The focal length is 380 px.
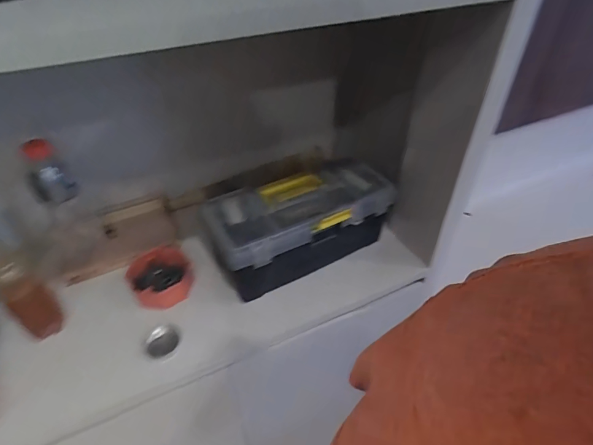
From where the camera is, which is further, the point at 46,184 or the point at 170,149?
the point at 170,149

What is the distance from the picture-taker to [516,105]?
110.7cm

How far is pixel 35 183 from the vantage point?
2.018 feet

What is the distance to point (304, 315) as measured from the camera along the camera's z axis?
639 millimetres

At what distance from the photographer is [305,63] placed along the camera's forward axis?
2.279ft

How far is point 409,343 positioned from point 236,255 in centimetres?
37.9

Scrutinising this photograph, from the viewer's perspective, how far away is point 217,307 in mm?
629

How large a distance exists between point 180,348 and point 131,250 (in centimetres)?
26.3

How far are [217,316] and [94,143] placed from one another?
0.407 meters

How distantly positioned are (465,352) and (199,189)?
75.6cm

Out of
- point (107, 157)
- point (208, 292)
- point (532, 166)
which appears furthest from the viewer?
point (532, 166)

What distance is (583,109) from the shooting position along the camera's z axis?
4.550 ft

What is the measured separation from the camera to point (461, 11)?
15.84 inches

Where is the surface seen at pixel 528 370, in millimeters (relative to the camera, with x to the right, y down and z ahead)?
(89, 57, 146)

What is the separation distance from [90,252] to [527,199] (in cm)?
152.0

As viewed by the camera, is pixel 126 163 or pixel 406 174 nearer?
pixel 406 174

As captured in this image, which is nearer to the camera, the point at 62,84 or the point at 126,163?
the point at 62,84

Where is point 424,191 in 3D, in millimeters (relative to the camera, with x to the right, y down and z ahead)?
(228, -55, 678)

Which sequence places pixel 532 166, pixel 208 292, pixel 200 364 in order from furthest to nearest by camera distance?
pixel 532 166 > pixel 208 292 > pixel 200 364

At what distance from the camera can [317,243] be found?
0.611 metres

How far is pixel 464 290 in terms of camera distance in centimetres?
18.9

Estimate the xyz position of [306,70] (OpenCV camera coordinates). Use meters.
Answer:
(0.019, -0.292, 0.733)

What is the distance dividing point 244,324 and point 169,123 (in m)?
0.427
